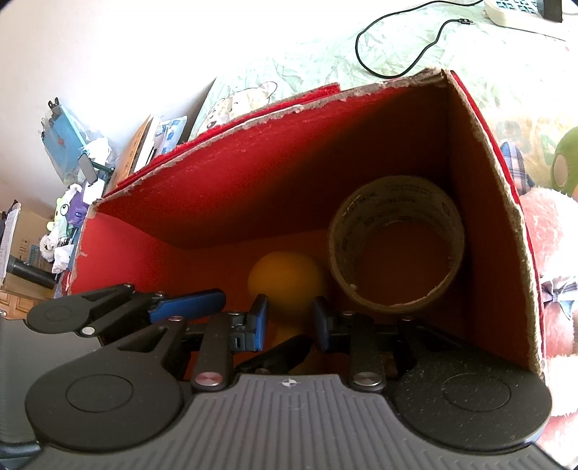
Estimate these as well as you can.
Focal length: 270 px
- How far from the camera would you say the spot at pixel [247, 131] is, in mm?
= 132
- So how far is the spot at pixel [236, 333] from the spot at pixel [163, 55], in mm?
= 607
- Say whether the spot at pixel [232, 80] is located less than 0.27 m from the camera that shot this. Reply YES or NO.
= NO
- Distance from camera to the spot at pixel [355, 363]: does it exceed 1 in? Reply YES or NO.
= YES
